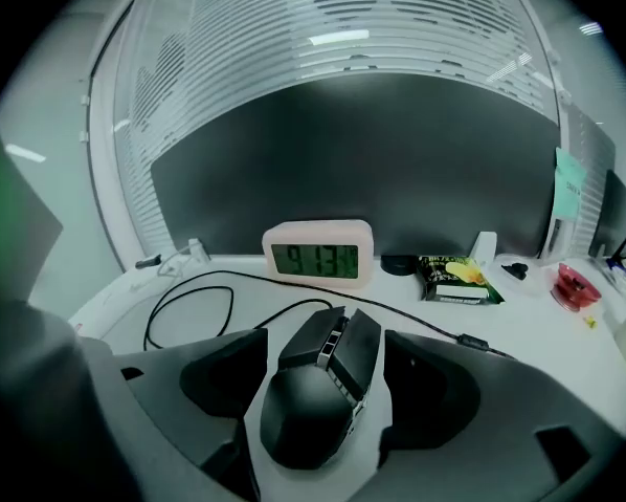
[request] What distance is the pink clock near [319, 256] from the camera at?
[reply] Close to 18.4 cm.
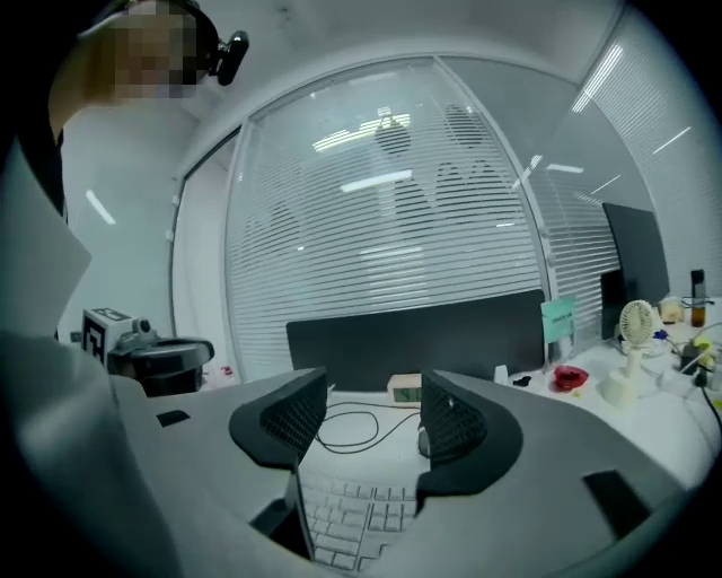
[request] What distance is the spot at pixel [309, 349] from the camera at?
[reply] Close to 52.0 cm.
